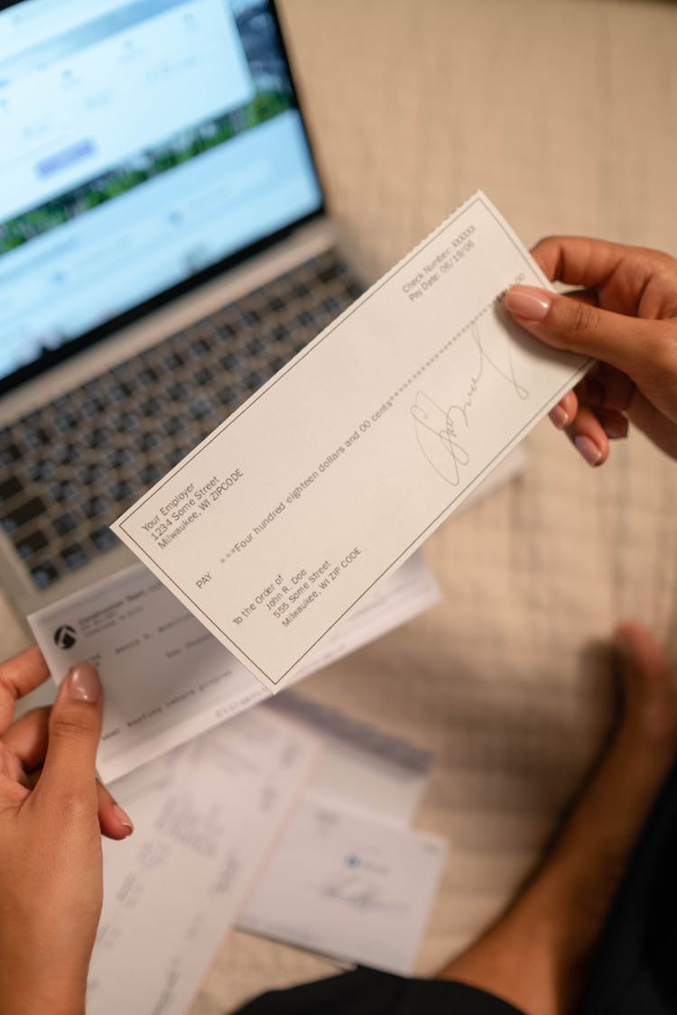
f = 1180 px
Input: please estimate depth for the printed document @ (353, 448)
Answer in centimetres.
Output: approx. 41.2 cm
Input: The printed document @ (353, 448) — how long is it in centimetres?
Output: approx. 17.0 cm
